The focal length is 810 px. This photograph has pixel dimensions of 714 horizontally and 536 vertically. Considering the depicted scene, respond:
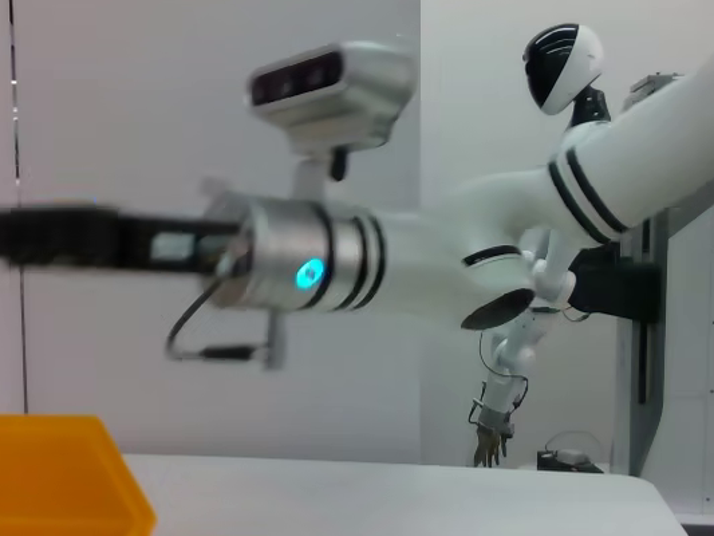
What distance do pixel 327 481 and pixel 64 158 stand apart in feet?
1.337

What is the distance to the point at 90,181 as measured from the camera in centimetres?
81.2

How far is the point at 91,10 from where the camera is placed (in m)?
0.796

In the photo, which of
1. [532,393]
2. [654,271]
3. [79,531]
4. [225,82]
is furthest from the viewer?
[532,393]

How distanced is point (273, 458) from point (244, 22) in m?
0.428

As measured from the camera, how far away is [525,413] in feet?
7.611

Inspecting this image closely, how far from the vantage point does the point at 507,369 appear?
6.295ft

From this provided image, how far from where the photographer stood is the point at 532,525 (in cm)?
62.4

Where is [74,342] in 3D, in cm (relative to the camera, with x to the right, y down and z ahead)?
(-28.6, 7.5, 82.5)

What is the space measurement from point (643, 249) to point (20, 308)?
1533 millimetres

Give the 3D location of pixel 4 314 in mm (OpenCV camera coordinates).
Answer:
(-345, 45, 800)

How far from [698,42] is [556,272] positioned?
116.1cm

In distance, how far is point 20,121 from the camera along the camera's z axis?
80.9cm

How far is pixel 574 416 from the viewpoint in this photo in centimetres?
230.2

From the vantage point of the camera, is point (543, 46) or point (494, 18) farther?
point (494, 18)

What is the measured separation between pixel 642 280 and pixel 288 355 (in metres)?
1.340

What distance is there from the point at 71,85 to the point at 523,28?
1.997m

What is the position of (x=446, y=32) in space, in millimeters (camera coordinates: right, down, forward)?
(279, -733, 2563)

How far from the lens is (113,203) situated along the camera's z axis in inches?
31.96

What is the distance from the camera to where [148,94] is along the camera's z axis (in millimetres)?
801

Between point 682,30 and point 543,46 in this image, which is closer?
point 543,46

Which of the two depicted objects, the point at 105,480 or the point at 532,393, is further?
the point at 532,393

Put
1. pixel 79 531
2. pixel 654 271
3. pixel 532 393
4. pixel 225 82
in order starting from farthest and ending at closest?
pixel 532 393 > pixel 654 271 > pixel 225 82 > pixel 79 531
